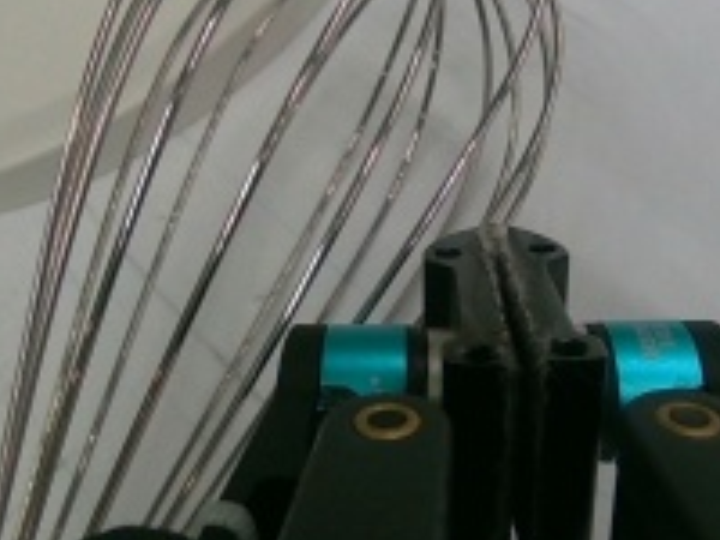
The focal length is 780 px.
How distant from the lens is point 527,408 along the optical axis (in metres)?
0.076

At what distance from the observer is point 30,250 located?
0.516 feet

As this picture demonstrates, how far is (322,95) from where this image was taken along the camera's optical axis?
0.152 m

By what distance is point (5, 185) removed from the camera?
156mm

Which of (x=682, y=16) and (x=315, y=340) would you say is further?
(x=682, y=16)

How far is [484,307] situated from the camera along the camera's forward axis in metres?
0.085

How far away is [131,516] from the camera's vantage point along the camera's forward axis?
0.430ft

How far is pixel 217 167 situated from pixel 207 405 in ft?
0.152

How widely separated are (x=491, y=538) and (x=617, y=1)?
0.107 meters

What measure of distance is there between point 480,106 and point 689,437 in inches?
3.47

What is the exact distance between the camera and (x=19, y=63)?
162 mm

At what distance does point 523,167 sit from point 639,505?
0.256 feet

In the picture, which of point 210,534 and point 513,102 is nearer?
point 210,534

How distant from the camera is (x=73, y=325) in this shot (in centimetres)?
14.6

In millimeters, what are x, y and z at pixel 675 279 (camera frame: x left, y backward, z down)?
(-50, -120, 1)

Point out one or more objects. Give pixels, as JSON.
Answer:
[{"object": "whisk wires", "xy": [275, 196]}]

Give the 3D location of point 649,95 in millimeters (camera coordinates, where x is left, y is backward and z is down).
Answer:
(-51, -133, -30)

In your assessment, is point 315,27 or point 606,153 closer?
point 606,153
